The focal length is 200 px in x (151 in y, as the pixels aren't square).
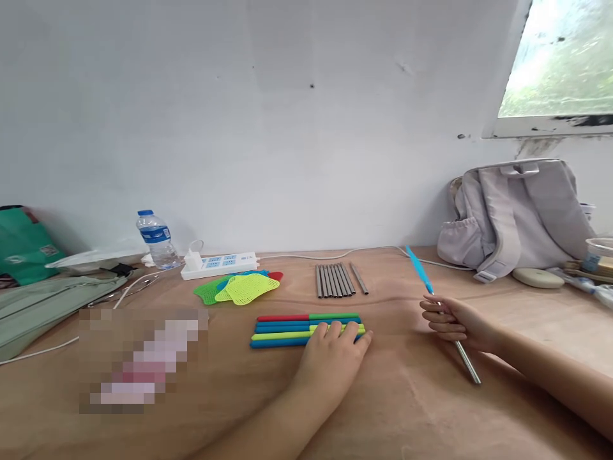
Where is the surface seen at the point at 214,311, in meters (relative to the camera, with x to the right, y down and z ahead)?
(-0.185, 0.218, 0.411)

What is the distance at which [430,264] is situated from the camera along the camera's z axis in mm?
569

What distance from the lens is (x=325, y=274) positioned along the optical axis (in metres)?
0.531

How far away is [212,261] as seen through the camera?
0.593 meters

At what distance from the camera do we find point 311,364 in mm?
234

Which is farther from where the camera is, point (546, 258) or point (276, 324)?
point (546, 258)

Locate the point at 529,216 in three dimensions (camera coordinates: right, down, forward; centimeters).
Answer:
(58.2, -4.6, 52.3)

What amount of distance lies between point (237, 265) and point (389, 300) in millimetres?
402

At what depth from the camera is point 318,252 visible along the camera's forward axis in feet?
2.233

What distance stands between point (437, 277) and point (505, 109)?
664 mm

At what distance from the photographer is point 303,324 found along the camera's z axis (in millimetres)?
353

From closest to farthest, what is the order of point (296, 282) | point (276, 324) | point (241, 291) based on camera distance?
point (276, 324)
point (241, 291)
point (296, 282)

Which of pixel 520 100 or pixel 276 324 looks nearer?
pixel 276 324

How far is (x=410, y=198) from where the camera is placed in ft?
2.050

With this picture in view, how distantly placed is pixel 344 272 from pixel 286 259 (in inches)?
7.55

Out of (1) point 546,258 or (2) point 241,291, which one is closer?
(2) point 241,291

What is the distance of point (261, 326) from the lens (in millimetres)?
355

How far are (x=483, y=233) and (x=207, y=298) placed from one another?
68.7 centimetres

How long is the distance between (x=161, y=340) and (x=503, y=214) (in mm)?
789

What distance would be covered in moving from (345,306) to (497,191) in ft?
1.817

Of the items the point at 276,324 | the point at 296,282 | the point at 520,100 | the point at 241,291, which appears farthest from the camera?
the point at 520,100

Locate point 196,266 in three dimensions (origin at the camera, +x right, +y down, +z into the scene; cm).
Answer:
(-29.1, 12.9, 54.4)

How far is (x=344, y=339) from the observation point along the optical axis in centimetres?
27.1
